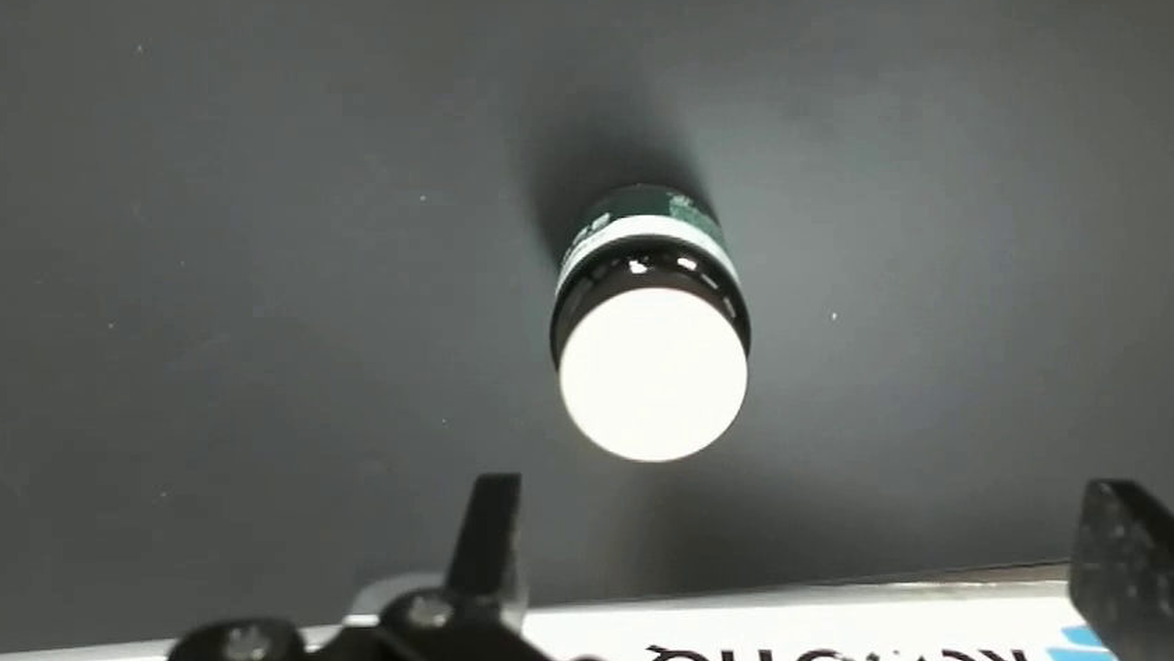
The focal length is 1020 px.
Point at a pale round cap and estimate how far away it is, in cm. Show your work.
Location: (649, 355)
Endpoints: (559, 375), (747, 375)
Size in the image = 747 - 559 = 188 px
Actual size: about 5.4 cm
Distance from the camera = focal length * actual size / size in the image = 1020 * 5.4 / 188 = 29.3 cm
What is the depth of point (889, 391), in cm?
42.3
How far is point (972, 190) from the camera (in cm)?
38.8
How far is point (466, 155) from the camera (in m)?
0.384
